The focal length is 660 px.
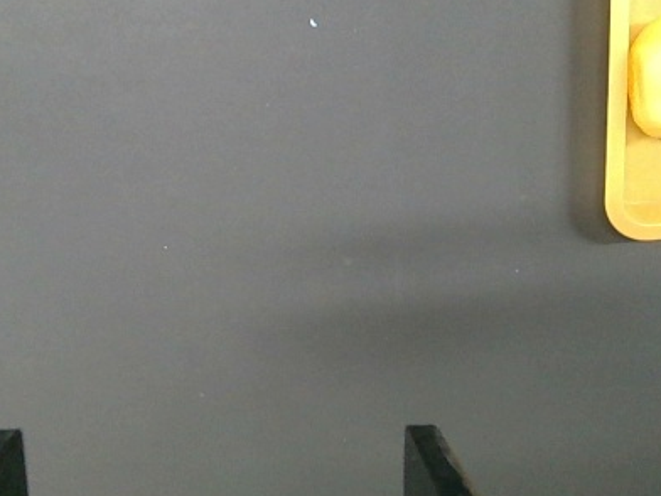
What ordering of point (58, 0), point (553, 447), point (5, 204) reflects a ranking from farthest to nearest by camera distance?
1. point (553, 447)
2. point (5, 204)
3. point (58, 0)

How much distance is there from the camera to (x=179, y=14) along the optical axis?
51.0cm

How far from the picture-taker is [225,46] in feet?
1.704

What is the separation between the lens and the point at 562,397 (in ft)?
2.053

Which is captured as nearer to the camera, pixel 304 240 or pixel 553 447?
pixel 304 240

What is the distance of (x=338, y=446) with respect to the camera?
0.624 meters

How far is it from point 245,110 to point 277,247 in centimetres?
12.0

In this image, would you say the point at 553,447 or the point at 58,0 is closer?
the point at 58,0

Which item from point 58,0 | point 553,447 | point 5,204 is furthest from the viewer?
point 553,447

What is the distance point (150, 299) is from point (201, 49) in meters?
0.221

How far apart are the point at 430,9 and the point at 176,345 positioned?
360 mm

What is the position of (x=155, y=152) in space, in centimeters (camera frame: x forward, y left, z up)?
(53.8, 14.8, 8.1)

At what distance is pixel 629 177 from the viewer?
22.38 inches

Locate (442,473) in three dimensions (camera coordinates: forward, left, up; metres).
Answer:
(0.129, -0.021, -0.043)

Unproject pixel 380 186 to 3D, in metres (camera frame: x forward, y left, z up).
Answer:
(0.561, -0.041, 0.053)

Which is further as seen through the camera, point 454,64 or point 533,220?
point 533,220

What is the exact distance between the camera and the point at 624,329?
24.08 inches

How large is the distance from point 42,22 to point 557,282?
488mm

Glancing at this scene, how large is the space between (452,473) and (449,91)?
1.488ft

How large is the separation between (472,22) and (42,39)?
1.145 ft

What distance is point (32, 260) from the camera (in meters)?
0.555

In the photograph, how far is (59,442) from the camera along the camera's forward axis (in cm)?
60.4

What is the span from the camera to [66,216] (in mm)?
547
